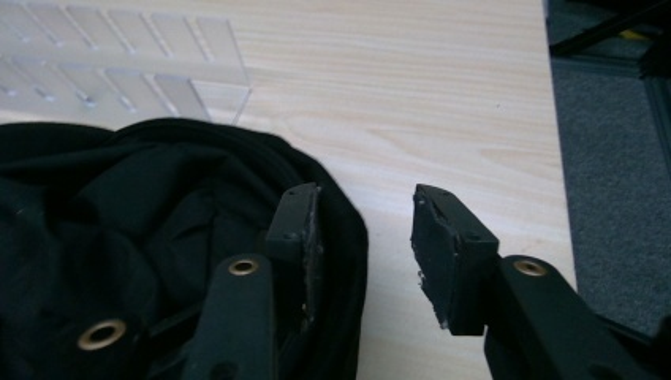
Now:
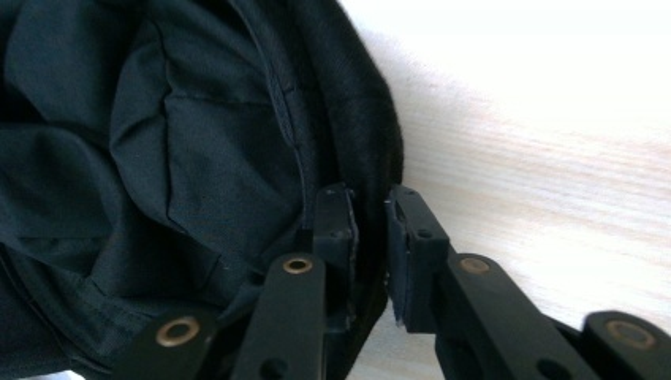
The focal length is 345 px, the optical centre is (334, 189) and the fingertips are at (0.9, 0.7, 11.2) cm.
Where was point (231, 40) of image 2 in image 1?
[267, 193]
